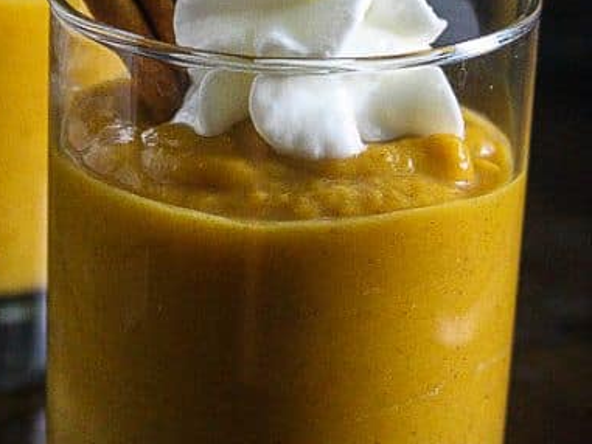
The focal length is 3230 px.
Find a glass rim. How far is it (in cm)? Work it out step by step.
Pixel: (302, 64)
Endpoints: (55, 13), (539, 8)
Span in the image = sqrt((539 - 55)^2 + (13 - 8)^2) = 484 px
Real span: about 7.6 cm
Depth = focal length * real span / span in the image = 3230 * 7.6 / 484 = 50.7 cm
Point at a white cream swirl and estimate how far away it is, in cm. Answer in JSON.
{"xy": [311, 24], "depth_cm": 51.4}
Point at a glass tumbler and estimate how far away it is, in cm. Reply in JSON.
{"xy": [280, 329], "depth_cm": 50.7}
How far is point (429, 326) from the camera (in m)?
0.514
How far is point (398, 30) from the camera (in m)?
0.524
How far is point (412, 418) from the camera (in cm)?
51.8
